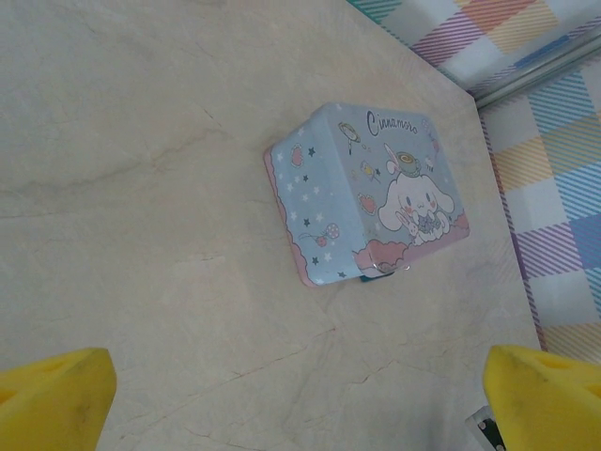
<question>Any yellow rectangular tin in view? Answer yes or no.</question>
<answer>No.</answer>
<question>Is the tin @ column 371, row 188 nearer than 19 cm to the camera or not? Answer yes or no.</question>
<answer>No.</answer>
